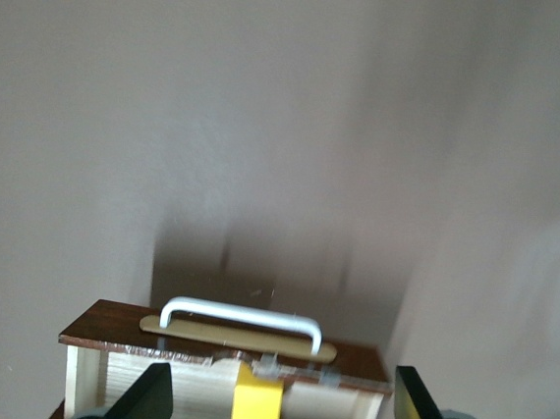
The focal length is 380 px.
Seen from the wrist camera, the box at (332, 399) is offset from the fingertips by 3.8 cm right.
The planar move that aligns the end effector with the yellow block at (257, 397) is 4.4 cm left and 13.6 cm down.
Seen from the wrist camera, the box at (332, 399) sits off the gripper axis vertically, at 17.1 cm down.
